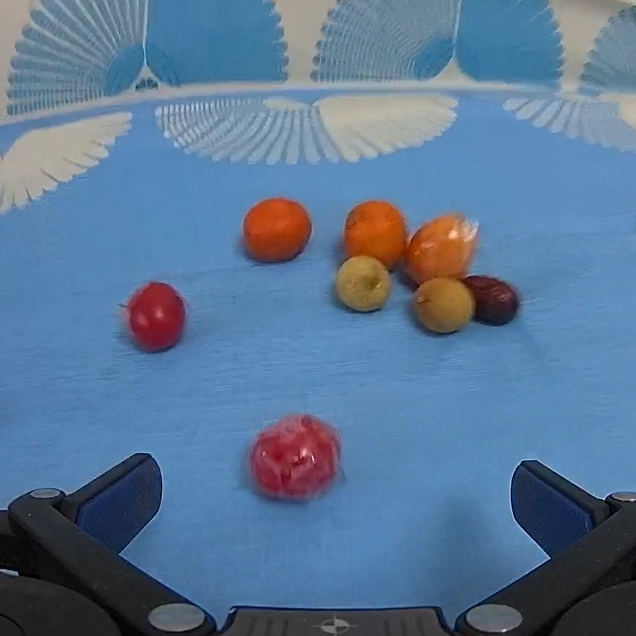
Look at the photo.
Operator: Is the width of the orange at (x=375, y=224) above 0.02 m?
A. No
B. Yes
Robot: B. Yes
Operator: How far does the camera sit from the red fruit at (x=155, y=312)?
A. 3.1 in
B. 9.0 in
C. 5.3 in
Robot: B. 9.0 in
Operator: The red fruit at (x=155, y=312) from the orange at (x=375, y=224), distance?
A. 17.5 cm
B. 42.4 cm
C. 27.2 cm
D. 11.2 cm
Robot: D. 11.2 cm
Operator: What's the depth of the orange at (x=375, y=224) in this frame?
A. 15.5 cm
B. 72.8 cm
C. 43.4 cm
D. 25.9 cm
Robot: D. 25.9 cm
